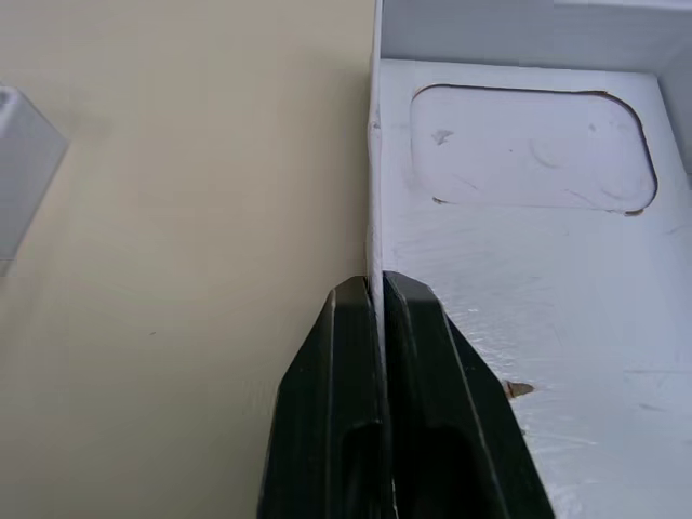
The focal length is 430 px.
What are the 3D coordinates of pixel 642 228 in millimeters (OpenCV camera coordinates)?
(88, -8, 123)

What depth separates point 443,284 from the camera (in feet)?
0.362

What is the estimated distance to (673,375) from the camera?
105mm

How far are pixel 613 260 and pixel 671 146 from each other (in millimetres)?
49

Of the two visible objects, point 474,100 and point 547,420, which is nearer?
point 547,420

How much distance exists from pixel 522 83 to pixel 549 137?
22mm

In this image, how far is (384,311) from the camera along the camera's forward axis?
75mm

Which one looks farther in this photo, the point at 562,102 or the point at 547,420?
the point at 562,102

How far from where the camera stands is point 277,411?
6.0 cm

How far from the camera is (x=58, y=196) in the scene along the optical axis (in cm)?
11.7

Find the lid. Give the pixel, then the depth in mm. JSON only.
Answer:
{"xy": [519, 249], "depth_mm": 116}

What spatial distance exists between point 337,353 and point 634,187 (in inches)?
4.58

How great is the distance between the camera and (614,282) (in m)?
0.115

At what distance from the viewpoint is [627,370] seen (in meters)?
0.106

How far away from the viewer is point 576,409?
0.101 m

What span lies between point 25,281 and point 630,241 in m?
0.166

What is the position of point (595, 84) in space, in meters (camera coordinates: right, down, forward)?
(0.086, -0.059, 0.143)
